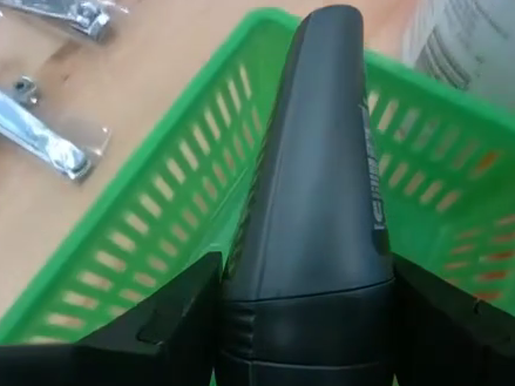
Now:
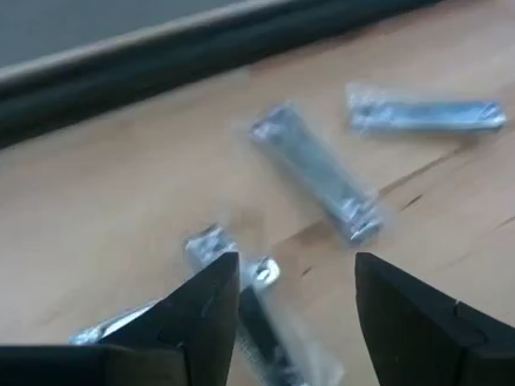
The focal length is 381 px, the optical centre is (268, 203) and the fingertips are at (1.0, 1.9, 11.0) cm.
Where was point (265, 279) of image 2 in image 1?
[25, 92]
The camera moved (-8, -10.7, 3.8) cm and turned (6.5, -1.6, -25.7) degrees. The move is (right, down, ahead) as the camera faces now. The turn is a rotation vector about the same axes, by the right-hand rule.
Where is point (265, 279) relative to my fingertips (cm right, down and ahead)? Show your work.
Same point in image 1: (25, 92)
Lens distortion: small
Without the rotation = (25, 92) rotated by (-6.5, 1.6, 25.7) degrees = (107, 52)
Disparity in y = 52 − 279 = -227 px
Pixels from centre = 52 − 203 = -151 px
Depth = (focal length × move down − pixels from centre × move ahead) ÷ disparity = (381 × (-10.7) − (-151) × 3.8) ÷ (-227) = (-4076.7 − (-573.8)) ÷ (-227) = -3502.9 ÷ (-227) = 15.4 cm
Right of the camera = (x − centre x) × depth ÷ focal length = (265 − 268) × 15.4 ÷ 381 = -0.1 cm
Down from the camera = (y − centre y) × depth ÷ focal length = (279 − 203) × 15.4 ÷ 381 = 3.1 cm
From the fingertips = (right, down, depth) − fingertips = (-0.1, 3.1, 15.4) − (1.0, 1.9, 11.0) = (-1.1, 1.2, 4.4) cm
Between the fingers? no
